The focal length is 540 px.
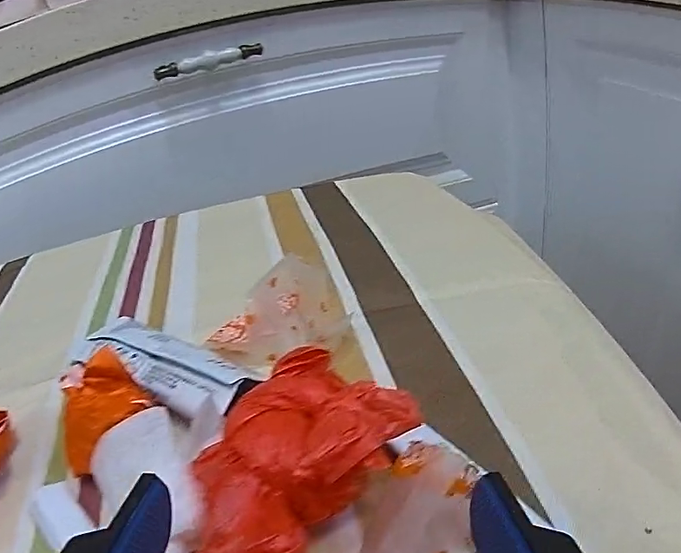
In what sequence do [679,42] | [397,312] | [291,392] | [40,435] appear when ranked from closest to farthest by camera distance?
[291,392] → [40,435] → [397,312] → [679,42]

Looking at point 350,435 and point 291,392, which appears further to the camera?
point 291,392

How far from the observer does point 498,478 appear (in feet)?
0.349

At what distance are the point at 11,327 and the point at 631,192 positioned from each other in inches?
25.77

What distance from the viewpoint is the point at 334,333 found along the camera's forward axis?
263 mm

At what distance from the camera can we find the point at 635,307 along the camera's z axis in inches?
24.90

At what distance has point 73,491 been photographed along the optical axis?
18.9cm

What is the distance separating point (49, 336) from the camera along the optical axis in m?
0.302

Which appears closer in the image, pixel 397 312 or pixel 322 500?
pixel 322 500

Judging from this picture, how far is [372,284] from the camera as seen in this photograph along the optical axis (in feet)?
0.988

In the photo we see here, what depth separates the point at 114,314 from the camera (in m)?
0.316

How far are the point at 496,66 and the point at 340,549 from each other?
2.289 feet

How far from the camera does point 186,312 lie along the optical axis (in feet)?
0.992

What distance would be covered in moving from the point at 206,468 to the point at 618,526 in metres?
0.135

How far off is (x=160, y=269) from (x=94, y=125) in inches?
10.42

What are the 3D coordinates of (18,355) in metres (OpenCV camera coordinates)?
(-0.201, 0.044, 0.288)

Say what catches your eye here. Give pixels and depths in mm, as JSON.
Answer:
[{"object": "white printed packet", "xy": [166, 378], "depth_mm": 219}, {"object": "crumpled red-orange bag", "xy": [296, 473], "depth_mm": 141}, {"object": "striped table", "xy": [495, 343], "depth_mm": 241}]

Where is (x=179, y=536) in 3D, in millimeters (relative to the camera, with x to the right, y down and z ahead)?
(-48, 75, 138)
